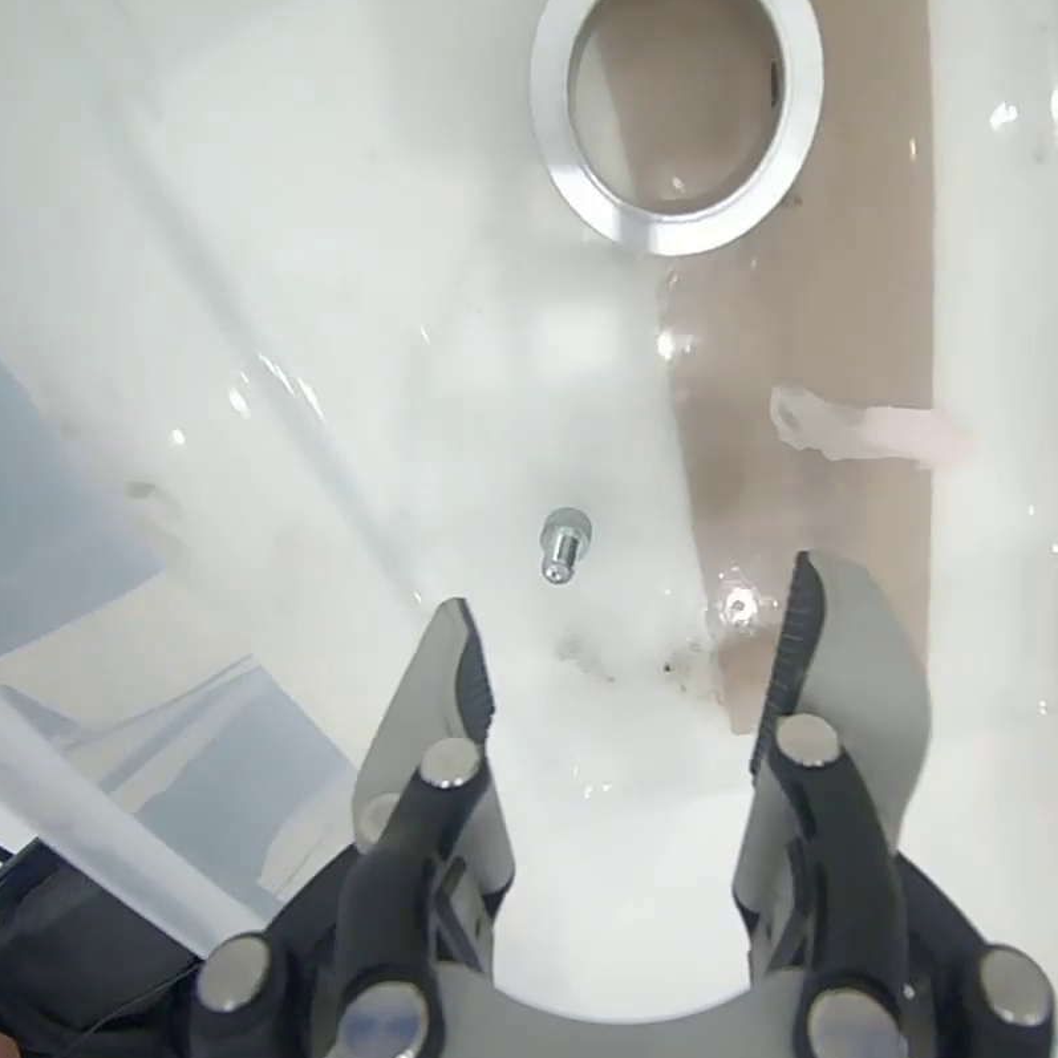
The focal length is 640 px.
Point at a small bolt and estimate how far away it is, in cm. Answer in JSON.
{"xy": [566, 543], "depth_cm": 16.2}
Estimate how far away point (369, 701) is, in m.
0.200
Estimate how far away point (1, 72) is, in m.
0.107
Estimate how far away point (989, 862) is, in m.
0.257
